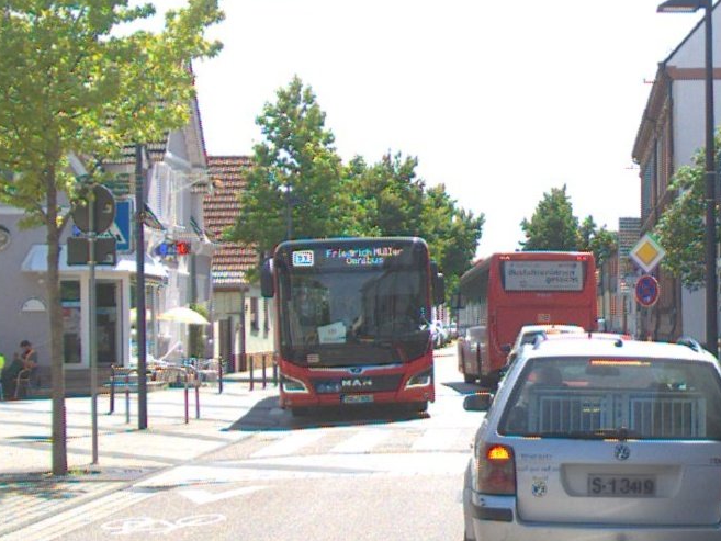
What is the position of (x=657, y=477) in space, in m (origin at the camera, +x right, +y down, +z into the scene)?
(1.58, 1.05, 9.32)

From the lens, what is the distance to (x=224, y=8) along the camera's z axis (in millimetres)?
20376

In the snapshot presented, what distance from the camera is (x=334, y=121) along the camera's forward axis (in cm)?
6050

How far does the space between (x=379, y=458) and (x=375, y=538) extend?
25.8ft

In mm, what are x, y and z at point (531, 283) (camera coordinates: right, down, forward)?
(3846, 278, 39925)

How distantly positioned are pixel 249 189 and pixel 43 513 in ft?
142

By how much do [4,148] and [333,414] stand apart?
1267 cm

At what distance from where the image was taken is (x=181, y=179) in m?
53.5

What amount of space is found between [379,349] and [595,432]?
20.2 metres

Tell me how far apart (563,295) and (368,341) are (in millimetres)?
11337

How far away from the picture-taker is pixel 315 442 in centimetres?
2459

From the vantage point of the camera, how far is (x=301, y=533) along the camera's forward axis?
13.6 m

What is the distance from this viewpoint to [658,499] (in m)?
9.27

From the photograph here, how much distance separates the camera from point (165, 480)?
19.7 meters

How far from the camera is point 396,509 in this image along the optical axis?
1528 centimetres

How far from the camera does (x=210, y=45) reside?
20705 millimetres

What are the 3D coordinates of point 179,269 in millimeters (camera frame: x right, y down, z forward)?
(-5208, -24, 53234)
